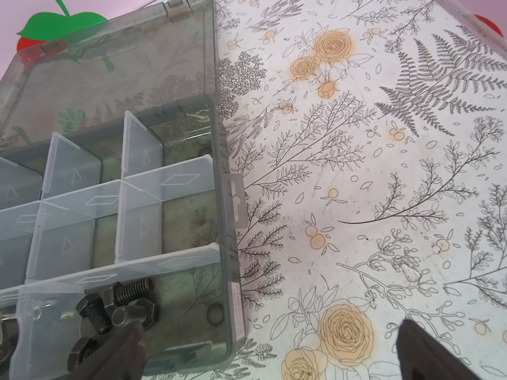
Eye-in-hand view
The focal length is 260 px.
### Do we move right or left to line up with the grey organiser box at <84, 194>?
left

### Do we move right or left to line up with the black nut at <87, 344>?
left

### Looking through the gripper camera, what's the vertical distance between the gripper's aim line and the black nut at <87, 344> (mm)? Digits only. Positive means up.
-104

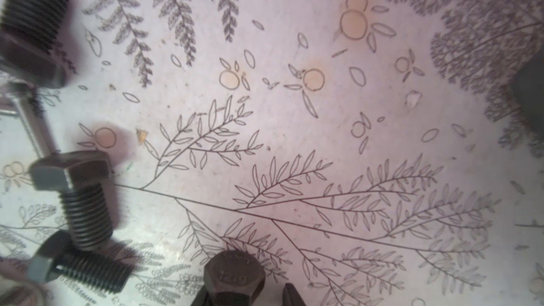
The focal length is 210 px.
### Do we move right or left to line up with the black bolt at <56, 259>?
left

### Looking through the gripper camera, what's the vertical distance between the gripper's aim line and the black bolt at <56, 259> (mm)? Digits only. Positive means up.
25

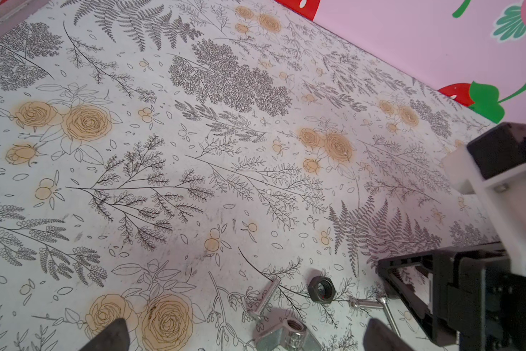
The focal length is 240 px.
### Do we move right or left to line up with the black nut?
right

